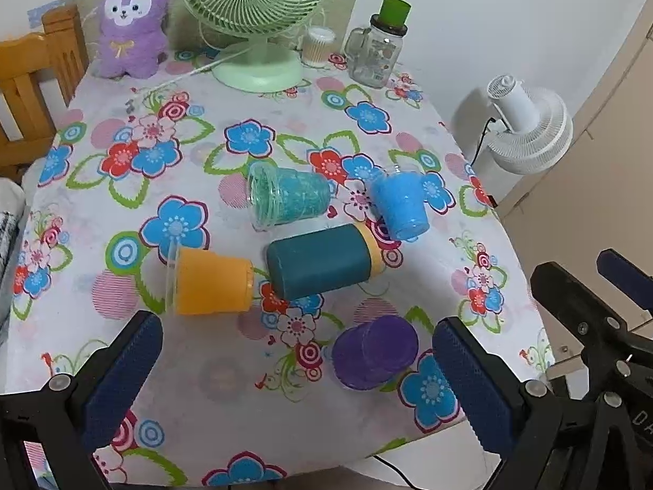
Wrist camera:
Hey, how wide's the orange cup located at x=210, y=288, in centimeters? 7.1 cm.
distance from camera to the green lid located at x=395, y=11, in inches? 18.6 in.
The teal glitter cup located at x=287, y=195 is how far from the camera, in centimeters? 34.3 cm.
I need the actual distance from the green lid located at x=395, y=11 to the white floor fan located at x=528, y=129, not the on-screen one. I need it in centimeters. 51.3 cm.
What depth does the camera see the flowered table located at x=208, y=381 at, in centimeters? 28.0 cm.
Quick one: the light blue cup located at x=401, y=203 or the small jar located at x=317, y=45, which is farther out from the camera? The small jar.
